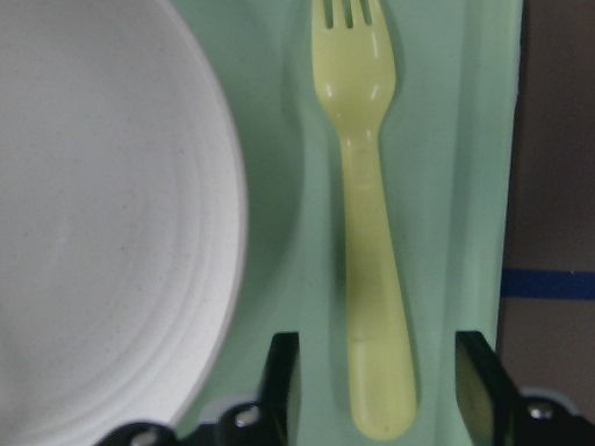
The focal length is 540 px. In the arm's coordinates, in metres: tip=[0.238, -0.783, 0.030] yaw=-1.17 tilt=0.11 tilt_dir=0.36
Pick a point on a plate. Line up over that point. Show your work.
Plate: at (79, 178)
Spot straight below the gripper: (372, 339)
Error right in the image ≈ -0.098 m
Error up in the image ≈ 0.057 m
Image right, in the arm's axes = (cos(yaw), sin(yaw)) = (cos(-1.17), sin(-1.17)) = (0.390, -0.921)
Image up, in the arm's axes = (-sin(yaw), cos(yaw)) = (0.921, 0.390)
Move = error right × image right + error up × image up = -0.098 × (0.390, -0.921) + 0.057 × (0.921, 0.390) = (0.014, 0.112) m
New position = tip + move = (0.238, -0.783) + (0.014, 0.112) = (0.252, -0.671) m
Length of the move = √(0.014² + 0.112²) = 0.113 m
Lined up before moving (within 0.02 m)? 0.113 ≥ 0.02, so no
